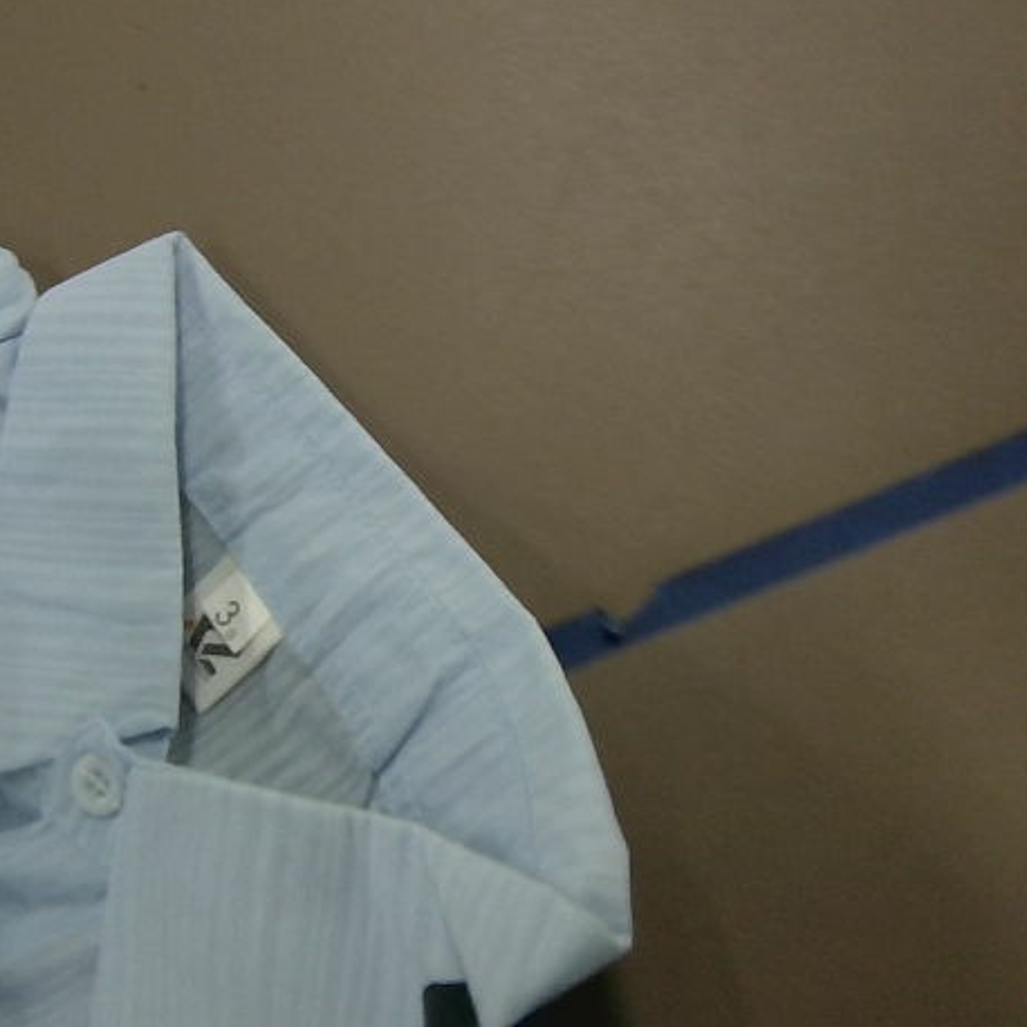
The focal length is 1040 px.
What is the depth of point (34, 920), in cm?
21.2
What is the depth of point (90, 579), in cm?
22.7
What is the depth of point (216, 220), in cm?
26.2
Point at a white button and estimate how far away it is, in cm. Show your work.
Pixel: (95, 785)
Edges: (95, 754), (95, 815)
Size in pixels = 815 - 754 = 61 px
True size ≈ 1.2 cm
Depth = focal length * true size / size in pixels = 1040 * 1.2 / 61 = 20.5 cm
